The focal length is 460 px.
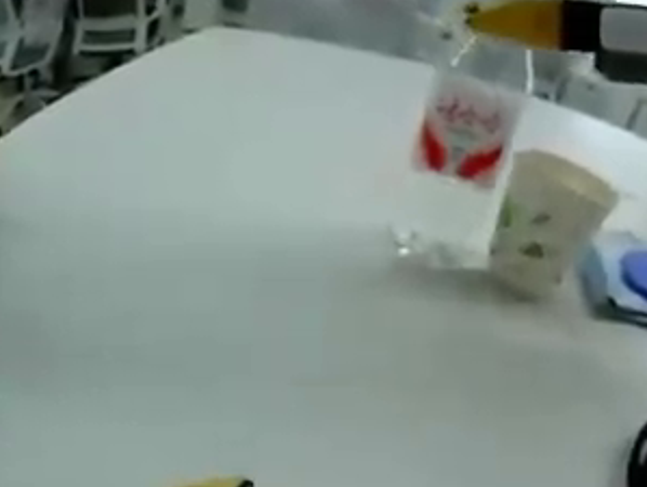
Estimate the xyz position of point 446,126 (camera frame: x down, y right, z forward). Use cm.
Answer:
(-6.3, 6.3, 23.2)

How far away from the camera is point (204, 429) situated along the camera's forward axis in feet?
0.54

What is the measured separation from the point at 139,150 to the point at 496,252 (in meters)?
0.29

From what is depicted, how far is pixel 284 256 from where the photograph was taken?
0.27 m

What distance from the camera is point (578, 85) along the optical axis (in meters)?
2.85

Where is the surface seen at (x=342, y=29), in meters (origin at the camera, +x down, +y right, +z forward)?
(-0.538, 0.023, 1.072)

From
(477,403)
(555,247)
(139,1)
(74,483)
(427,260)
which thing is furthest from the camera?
(139,1)

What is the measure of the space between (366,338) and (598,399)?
5.08 inches

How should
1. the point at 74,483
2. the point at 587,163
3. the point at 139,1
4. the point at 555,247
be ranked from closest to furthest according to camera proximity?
the point at 74,483 < the point at 555,247 < the point at 587,163 < the point at 139,1

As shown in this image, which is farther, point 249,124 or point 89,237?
point 249,124

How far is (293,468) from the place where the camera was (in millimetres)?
156

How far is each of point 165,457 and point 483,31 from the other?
22.1 centimetres

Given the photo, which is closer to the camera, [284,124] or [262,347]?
[262,347]

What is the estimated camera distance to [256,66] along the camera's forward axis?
0.68 m

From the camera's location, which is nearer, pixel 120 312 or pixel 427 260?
pixel 120 312

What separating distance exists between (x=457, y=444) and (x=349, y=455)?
4.7cm

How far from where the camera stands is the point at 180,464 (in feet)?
0.49

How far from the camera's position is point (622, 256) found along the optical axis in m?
0.33

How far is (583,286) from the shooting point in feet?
0.97

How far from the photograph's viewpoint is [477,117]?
0.23 m

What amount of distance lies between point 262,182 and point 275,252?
0.09 m

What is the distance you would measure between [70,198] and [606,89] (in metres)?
3.58

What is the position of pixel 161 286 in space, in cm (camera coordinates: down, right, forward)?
(2.0, -8.6, 23.0)
